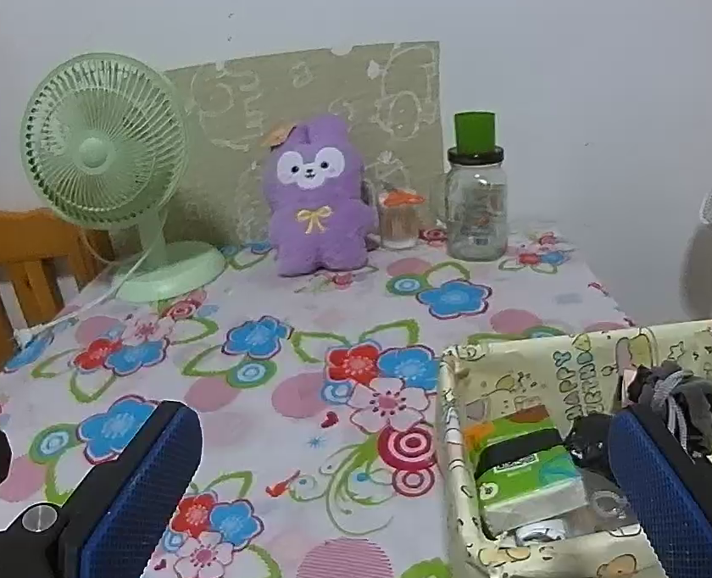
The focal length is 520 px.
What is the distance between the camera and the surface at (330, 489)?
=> About 34.7 centimetres
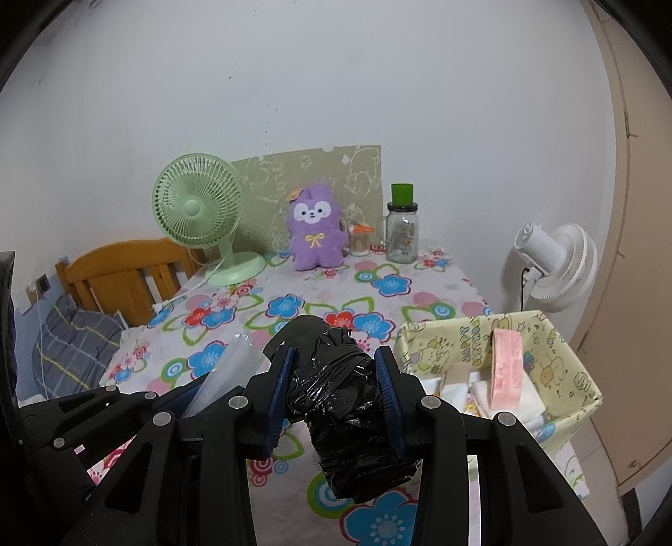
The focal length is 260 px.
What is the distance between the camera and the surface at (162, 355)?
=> About 38.1 centimetres
